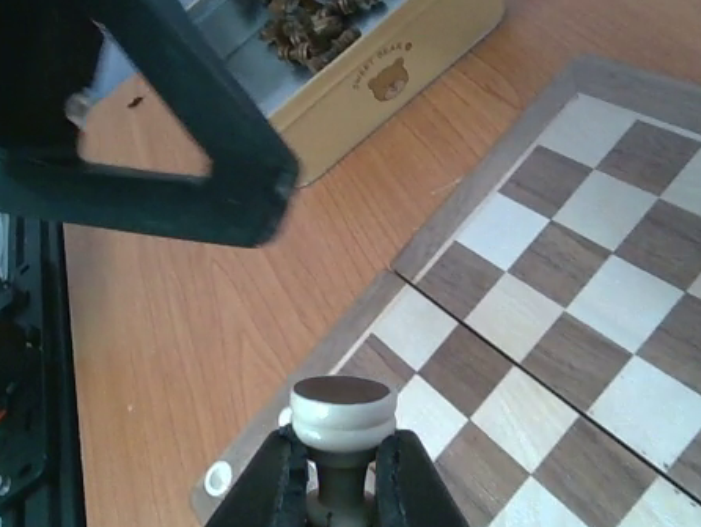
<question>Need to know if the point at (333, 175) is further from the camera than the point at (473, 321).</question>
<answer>yes</answer>
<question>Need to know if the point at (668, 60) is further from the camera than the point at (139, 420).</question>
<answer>no</answer>
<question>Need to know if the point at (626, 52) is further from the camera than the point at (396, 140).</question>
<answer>no</answer>
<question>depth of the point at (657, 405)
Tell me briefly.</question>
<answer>It's 212 millimeters away.</answer>
